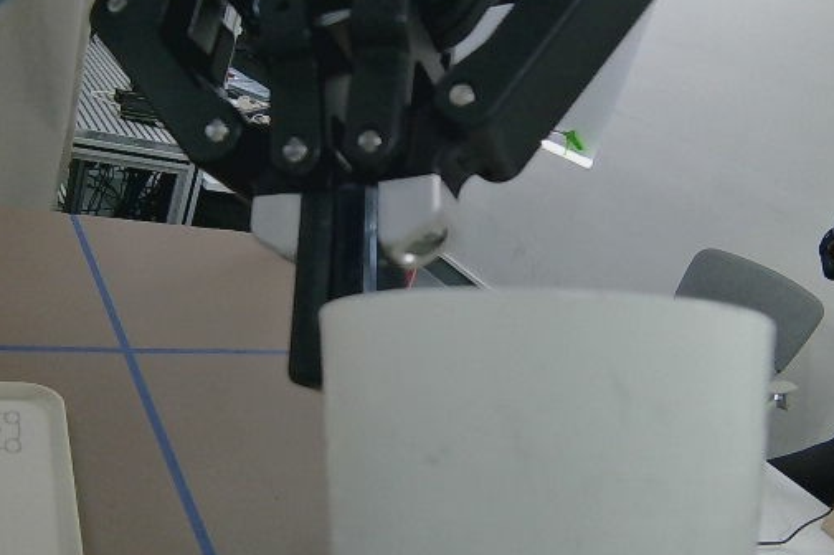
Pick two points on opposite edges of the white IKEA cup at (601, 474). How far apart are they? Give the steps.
True size ≈ 7.2 cm
Opposite edges: (329, 474), (760, 474)
Apparent size = 760 - 329 = 431 px
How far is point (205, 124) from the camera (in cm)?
18.0
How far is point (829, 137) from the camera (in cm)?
251.5
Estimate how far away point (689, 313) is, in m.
0.113
